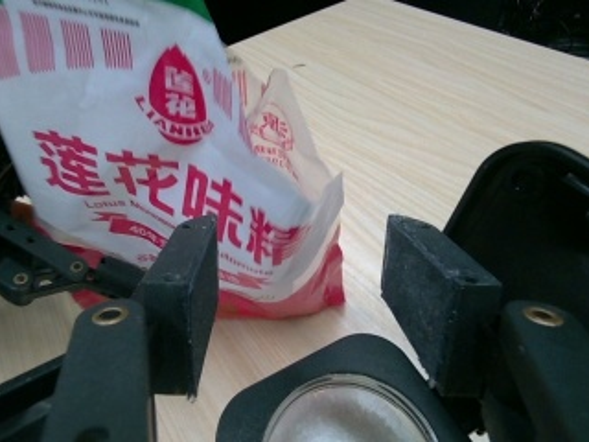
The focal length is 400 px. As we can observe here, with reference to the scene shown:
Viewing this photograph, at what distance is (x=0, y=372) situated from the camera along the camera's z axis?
9.19 inches

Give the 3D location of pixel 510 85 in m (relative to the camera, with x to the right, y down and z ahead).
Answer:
(0.217, -0.136, 0.415)

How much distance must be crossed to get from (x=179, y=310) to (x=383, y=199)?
26.2cm

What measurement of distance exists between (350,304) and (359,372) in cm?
11.1

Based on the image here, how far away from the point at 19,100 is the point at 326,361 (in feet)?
0.447

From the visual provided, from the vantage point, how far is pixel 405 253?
9.1 cm

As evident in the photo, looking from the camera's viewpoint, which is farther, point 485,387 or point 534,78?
point 534,78

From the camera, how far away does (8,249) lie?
16.8cm

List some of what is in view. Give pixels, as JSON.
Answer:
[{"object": "bag", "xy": [155, 166]}]

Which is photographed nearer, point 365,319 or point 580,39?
point 365,319

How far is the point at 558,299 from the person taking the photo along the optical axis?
0.107 m

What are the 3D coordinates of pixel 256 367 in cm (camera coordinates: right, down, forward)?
(-2.2, 8.4, 22.9)

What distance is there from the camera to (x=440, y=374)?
7.8 cm

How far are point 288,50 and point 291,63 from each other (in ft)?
0.112

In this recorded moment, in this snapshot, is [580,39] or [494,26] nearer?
[494,26]

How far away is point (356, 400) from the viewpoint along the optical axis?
142mm

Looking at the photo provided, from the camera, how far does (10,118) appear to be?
0.410ft

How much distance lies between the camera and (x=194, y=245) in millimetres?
83
